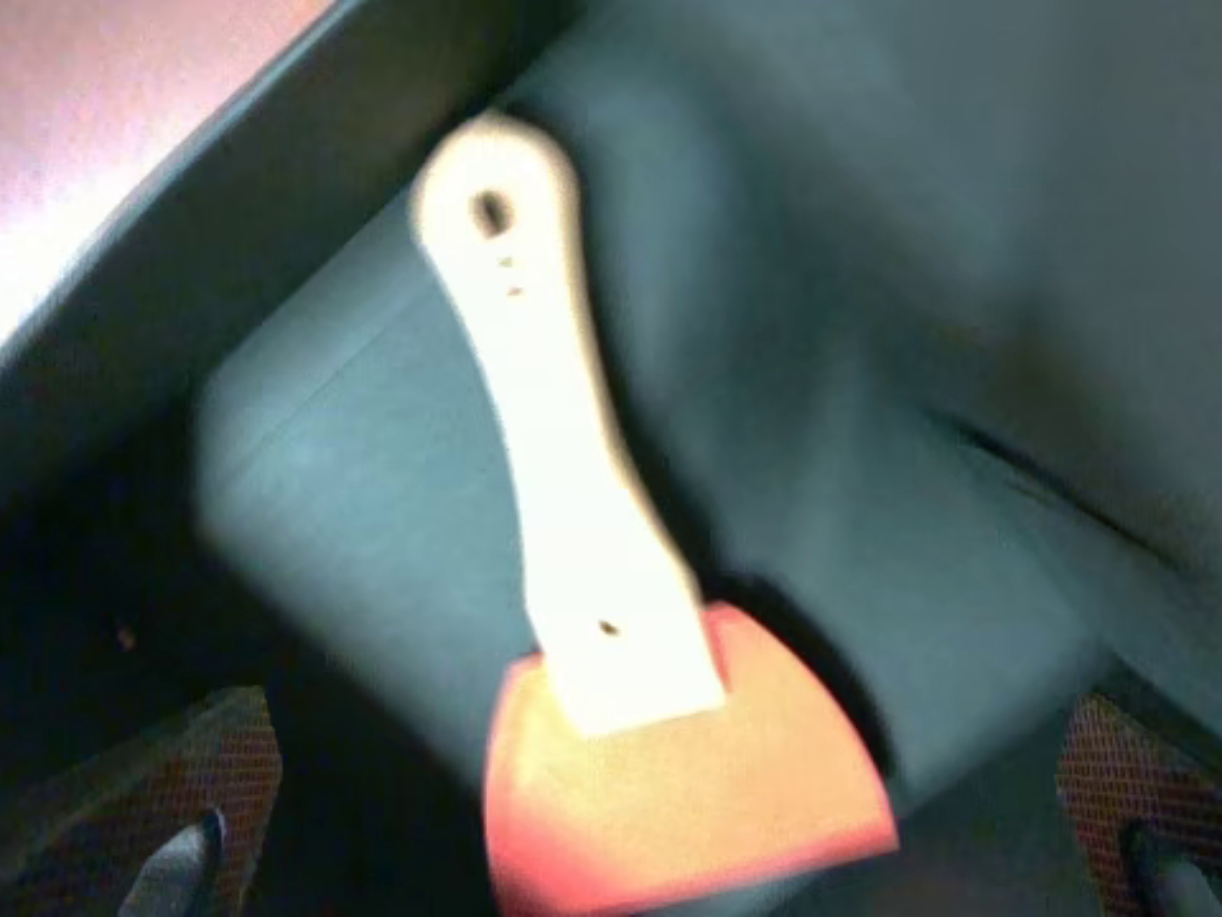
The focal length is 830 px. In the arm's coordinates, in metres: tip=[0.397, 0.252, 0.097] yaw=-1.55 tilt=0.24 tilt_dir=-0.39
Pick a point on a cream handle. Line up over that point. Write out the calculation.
Cream handle: at (609, 587)
Going straight down, the gripper lands at: (623, 534)
Offset right in the picture ≈ -0.002 m
Offset up in the picture ≈ -0.013 m
Picture right, in the arm's axes = (cos(yaw), sin(yaw)) = (cos(-1.55), sin(-1.55)) = (0.021, -1.000)
Picture up, in the arm's axes = (-sin(yaw), cos(yaw)) = (1.000, 0.021)
Move = offset right × picture right + offset up × picture up = -0.002 × (0.021, -1.000) + (-0.013) × (1.000, 0.021) = (-0.013, 0.002) m
New position = tip + move = (0.397, 0.252) + (-0.013, 0.002) = (0.384, 0.254) m
Distance to move = √((-0.013)² + 0.002²) = 0.013 m
Already lined up (within 0.02 m)? 0.013 < 0.02, so yes
